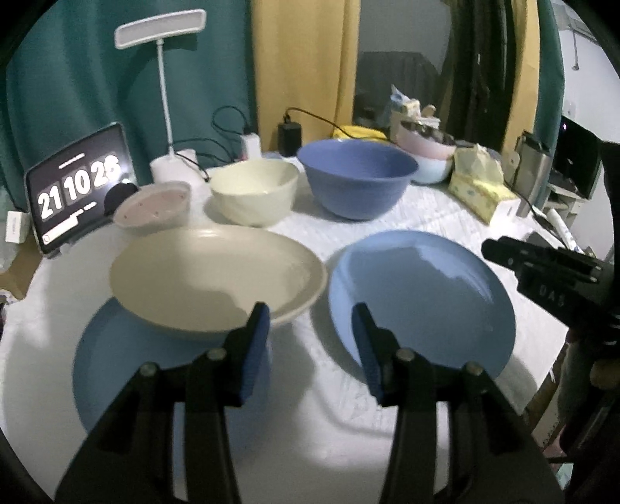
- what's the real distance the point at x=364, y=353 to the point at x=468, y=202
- 38.4 centimeters or so.
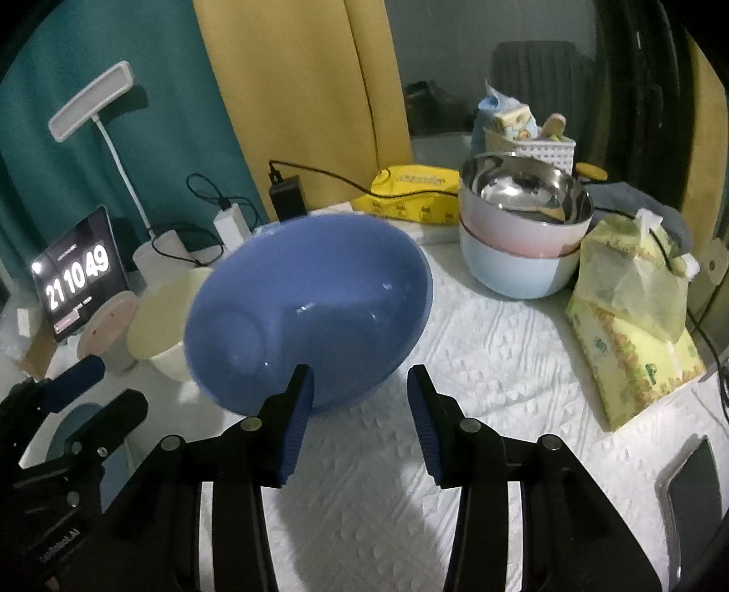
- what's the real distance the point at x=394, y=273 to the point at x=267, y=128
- 24.7 centimeters or so.
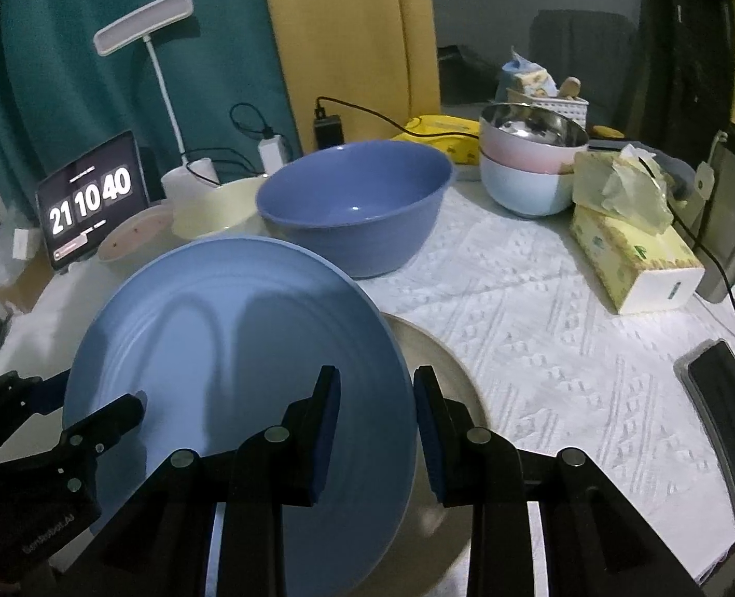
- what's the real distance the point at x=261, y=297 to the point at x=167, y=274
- 6.2 centimeters or so.
